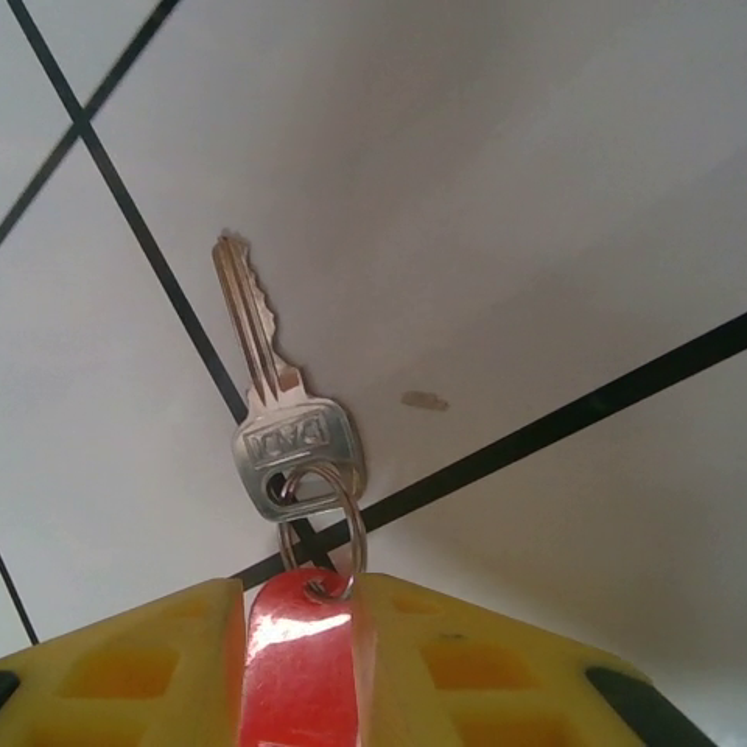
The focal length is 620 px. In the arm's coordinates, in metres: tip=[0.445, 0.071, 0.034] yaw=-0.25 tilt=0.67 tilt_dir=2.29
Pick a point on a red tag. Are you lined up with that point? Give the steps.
Red tag: pixel (298, 677)
Spot straight below the gripper: (353, 566)
Offset right in the image ≈ -0.008 m
Offset up in the image ≈ -0.020 m
Image right, in the arm's axes = (cos(yaw), sin(yaw)) = (cos(-0.25), sin(-0.25)) = (0.969, -0.247)
Image up, in the arm's axes = (-sin(yaw), cos(yaw)) = (0.247, 0.969)
Move = offset right * image right + offset up * image up = -0.008 * (0.969, -0.247) + (-0.020) * (0.247, 0.969) = (-0.013, -0.017) m
New position = tip + move = (0.445, 0.071) + (-0.013, -0.017) = (0.432, 0.054) m
Length of the move = sqrt((-0.013)^2 + (-0.017)^2) = 0.021 m
Lined up (within 0.02 m)? 0.021 >= 0.02, so no
